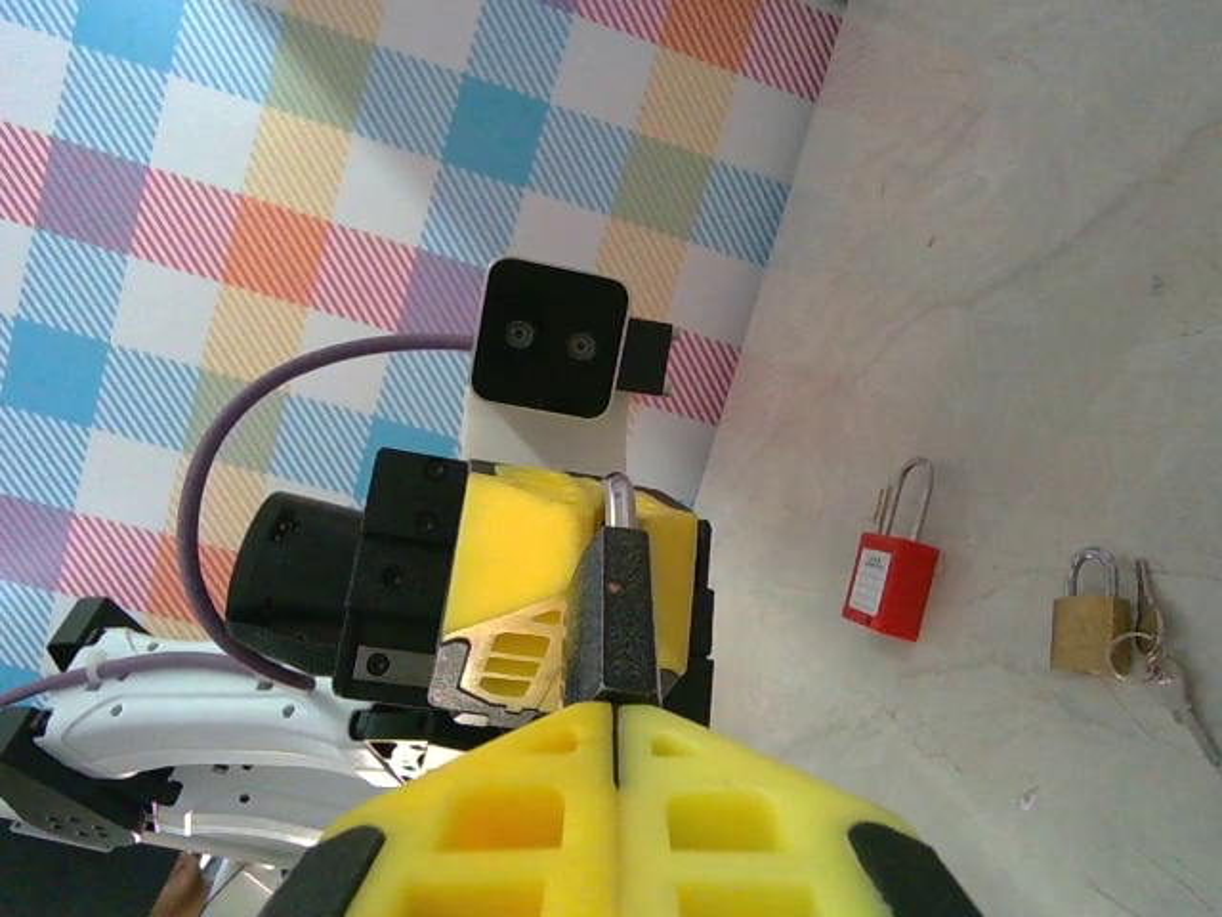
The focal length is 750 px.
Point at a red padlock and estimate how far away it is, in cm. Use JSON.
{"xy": [892, 574], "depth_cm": 34.6}
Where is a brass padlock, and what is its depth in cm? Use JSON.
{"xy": [1089, 621], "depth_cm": 24.4}
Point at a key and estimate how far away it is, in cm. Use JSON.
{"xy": [1165, 677], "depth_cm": 22.3}
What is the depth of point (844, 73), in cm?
66.3
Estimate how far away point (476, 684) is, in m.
0.160
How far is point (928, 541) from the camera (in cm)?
35.8
